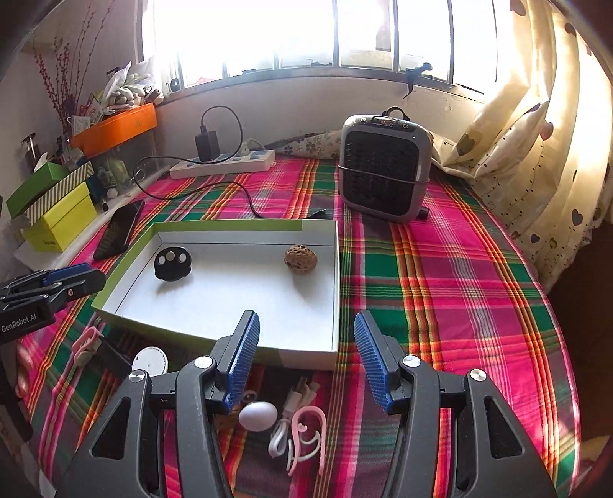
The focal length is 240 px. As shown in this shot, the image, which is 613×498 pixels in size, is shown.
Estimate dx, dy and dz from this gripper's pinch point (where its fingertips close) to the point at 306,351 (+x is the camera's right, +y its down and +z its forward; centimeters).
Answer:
(0.0, 2.2, 0.9)

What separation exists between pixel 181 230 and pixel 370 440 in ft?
0.978

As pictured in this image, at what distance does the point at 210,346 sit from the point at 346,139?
265 mm

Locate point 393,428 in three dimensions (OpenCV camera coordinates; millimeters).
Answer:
(61, 118, 122)

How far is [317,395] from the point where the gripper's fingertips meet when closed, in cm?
6.5

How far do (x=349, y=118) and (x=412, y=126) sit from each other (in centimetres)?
8.1

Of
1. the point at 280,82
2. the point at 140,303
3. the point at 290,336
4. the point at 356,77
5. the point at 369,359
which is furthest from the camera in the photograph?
the point at 280,82

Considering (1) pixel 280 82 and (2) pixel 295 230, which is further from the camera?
(1) pixel 280 82

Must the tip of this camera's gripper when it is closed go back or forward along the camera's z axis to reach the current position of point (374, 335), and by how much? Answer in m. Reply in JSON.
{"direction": "back", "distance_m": 0.037}

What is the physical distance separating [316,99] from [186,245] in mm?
427

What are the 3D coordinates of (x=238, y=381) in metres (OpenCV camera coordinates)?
(-0.024, 0.046, 0.076)

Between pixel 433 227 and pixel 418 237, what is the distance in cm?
4.1

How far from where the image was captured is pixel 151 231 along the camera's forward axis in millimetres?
264

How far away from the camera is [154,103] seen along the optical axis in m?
0.455

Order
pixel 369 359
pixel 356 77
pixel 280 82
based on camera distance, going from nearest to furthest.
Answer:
pixel 369 359
pixel 356 77
pixel 280 82

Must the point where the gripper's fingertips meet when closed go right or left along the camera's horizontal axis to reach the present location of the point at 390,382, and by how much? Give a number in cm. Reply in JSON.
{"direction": "right", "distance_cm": 2.8}

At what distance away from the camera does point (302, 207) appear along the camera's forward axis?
337 mm

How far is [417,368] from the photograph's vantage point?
7.1 cm

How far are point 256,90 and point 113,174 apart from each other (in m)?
0.429

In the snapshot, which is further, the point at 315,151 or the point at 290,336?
the point at 315,151

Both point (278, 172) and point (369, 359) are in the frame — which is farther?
point (278, 172)

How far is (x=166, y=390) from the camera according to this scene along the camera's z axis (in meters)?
0.063

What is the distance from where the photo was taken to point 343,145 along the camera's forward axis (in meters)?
0.275

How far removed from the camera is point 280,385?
15.5 cm

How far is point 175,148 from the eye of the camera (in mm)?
568

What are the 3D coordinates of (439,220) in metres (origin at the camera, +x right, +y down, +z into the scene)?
(0.199, -0.054, 0.305)

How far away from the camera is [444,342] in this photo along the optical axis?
16.7cm
